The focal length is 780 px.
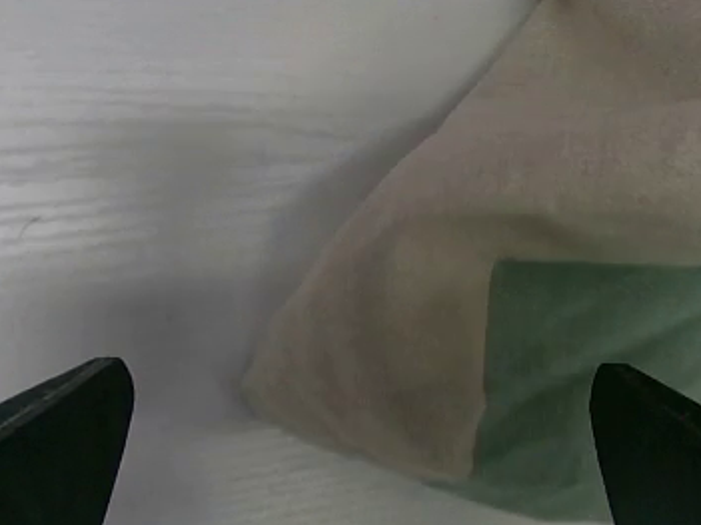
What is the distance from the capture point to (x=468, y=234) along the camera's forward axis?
16.1 centimetres

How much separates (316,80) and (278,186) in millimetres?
27

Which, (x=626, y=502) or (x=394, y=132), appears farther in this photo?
(x=394, y=132)

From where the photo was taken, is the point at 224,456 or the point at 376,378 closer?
the point at 376,378

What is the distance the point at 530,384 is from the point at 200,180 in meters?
0.098

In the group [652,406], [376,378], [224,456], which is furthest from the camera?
[224,456]

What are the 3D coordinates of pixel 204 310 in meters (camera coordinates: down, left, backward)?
(0.012, 0.035, -0.191)

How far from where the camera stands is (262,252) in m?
0.193

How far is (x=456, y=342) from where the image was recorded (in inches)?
6.75

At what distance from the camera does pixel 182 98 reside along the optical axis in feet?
0.614

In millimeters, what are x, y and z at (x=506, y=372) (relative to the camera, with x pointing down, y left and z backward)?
(29, -40, -200)

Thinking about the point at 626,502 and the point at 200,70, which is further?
the point at 200,70

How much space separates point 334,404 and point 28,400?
77 millimetres

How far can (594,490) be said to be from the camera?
209 millimetres

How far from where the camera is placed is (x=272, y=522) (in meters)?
0.198

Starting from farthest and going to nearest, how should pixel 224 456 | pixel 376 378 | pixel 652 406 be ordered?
pixel 224 456, pixel 376 378, pixel 652 406

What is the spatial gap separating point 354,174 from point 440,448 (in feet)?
0.230

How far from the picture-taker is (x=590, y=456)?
0.205m

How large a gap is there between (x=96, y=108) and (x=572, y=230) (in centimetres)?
11.0

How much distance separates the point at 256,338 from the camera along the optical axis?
0.194 metres

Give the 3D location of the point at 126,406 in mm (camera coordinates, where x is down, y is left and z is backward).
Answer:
(28, 43, -153)

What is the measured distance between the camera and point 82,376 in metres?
0.134

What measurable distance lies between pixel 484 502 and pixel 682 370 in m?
0.066
